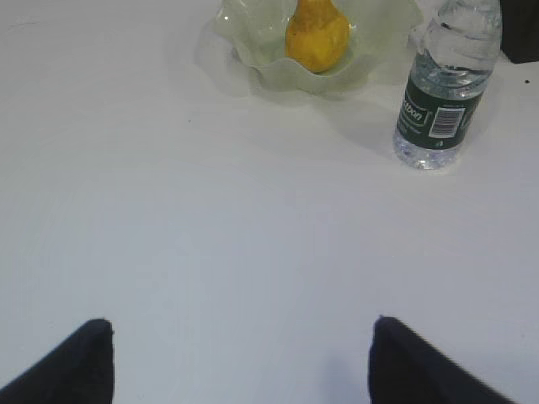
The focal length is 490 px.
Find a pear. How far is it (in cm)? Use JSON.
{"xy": [317, 34], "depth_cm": 49.2}
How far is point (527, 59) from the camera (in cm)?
51.8
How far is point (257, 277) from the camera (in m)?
0.377
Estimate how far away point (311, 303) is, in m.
0.361
